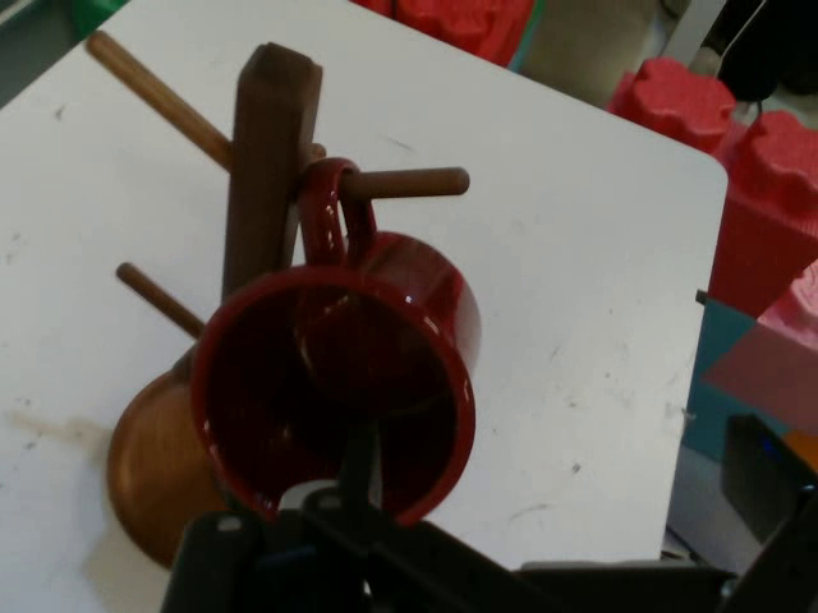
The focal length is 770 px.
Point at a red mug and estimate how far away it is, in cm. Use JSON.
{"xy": [355, 335], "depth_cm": 32.0}
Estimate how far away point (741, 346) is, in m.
1.060
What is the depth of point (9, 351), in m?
0.511
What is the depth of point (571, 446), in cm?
55.7
